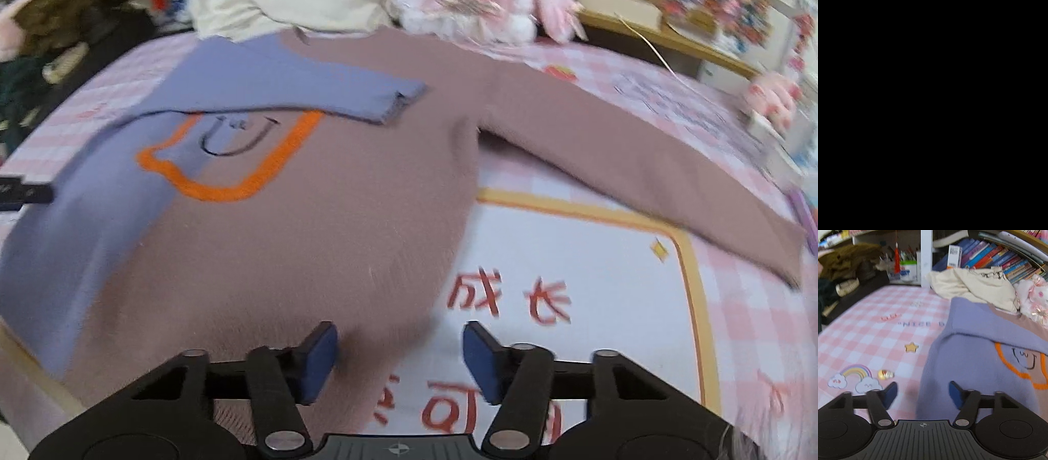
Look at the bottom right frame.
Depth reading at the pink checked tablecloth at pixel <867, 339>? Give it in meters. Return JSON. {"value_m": 0.247}
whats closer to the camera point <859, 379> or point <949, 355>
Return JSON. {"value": "point <859, 379>"}
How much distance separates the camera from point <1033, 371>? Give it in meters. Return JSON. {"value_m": 0.201}
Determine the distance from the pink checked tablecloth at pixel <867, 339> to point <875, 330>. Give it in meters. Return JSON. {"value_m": 0.035}
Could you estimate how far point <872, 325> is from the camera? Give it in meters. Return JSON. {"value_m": 0.284}
